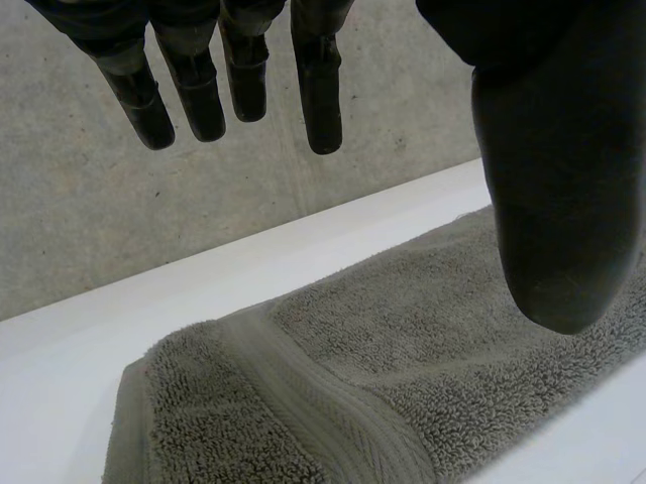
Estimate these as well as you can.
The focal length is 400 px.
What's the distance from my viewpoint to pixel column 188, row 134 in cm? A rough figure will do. 56 cm.
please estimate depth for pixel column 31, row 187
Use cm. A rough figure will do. 49 cm.
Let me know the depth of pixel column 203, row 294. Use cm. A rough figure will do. 44 cm.
